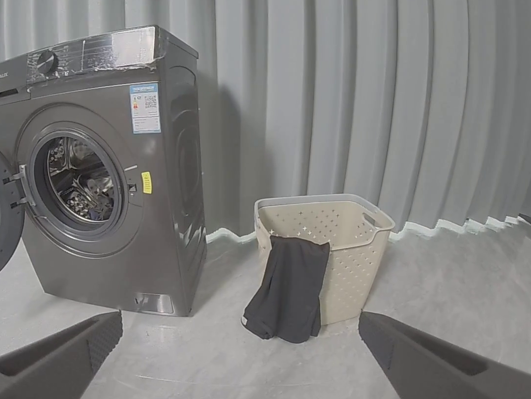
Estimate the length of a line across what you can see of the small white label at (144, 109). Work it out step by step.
Physical size ≈ 11.0 cm
Edges: (143, 84), (146, 133)
Size in pixels = √((146 - 143)² + (133 - 84)²) = 49 px
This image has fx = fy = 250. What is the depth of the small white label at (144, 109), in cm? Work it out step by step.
Depth = focal length × physical size / size in pixels = 250 × 11.0 / 49 = 56.1 cm
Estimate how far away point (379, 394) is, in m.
0.492
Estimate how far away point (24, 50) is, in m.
0.972
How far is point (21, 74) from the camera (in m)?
0.519
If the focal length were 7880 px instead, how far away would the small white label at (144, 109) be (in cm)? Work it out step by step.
Depth = focal length × physical size / size in pixels = 7880 × 11.0 / 49 = 1769.0 cm
